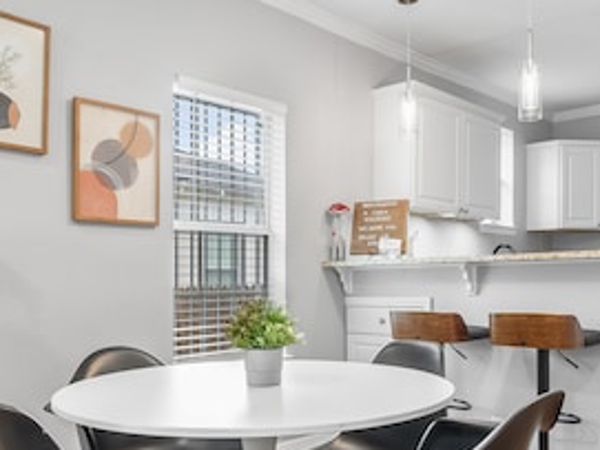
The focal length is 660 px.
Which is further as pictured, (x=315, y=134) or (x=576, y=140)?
(x=576, y=140)

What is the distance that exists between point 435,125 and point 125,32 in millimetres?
2458

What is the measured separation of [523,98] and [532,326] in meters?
1.05

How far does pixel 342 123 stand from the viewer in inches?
179

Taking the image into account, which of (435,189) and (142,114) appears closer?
(142,114)

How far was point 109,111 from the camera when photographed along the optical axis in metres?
3.18

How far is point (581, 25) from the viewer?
180 inches

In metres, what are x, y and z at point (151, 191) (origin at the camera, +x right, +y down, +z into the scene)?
(-0.74, -0.16, 3.34)

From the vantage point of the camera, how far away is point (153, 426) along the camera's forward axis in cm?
139

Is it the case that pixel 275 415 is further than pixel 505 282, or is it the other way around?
pixel 505 282

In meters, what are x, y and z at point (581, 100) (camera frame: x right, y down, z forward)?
(2.78, -1.21, 6.55)

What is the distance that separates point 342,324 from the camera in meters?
4.43

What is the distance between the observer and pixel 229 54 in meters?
3.80

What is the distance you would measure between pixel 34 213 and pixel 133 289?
0.61 m

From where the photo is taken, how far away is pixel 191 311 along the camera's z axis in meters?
3.66

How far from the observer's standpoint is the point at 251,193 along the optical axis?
4.02 meters

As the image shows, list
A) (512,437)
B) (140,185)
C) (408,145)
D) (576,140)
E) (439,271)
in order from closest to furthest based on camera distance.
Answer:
1. (512,437)
2. (140,185)
3. (439,271)
4. (408,145)
5. (576,140)

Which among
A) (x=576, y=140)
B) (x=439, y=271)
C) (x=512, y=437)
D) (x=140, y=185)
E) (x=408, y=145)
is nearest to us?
(x=512, y=437)

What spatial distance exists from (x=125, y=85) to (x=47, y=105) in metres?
0.44

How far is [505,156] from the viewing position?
627 cm

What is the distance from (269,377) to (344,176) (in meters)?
2.82

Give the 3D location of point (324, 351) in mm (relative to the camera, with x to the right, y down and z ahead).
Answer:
(158, 820, 4234)

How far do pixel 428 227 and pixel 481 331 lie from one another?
1983 millimetres
